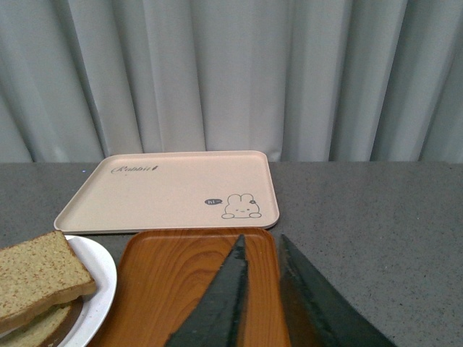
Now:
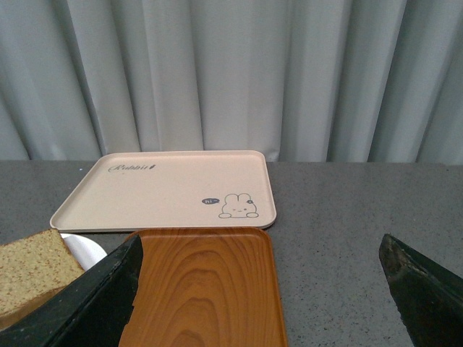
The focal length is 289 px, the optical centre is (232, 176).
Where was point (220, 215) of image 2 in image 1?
[223, 216]
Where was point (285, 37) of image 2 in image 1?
[286, 37]
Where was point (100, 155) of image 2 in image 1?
[103, 156]
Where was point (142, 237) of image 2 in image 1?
[146, 238]
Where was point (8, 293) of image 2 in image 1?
[14, 294]
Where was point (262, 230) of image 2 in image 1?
[265, 230]
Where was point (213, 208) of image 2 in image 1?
[215, 209]
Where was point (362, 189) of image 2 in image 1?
[364, 188]
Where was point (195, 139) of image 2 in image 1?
[197, 139]
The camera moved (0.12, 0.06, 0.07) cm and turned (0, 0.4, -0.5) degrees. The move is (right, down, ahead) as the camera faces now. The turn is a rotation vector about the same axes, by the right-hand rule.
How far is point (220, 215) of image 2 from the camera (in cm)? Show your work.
Same point in image 1: (223, 216)
Lens distortion: small
With the camera's turn undone = (223, 216) rotated by (0, -0.4, 0.5) degrees = (221, 216)
Shift in x = 221 - 220 = 1 px, too small to triangulate
Estimated depth ≈ 49.5 cm
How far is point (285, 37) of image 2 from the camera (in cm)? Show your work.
Same point in image 1: (286, 37)
Lens distortion: small
With the camera's turn undone = (286, 37) rotated by (0, -0.4, 0.5) degrees = (285, 38)
Shift in y = 38 - 37 = 1 px, too small to triangulate
Estimated depth ≈ 54.9 cm
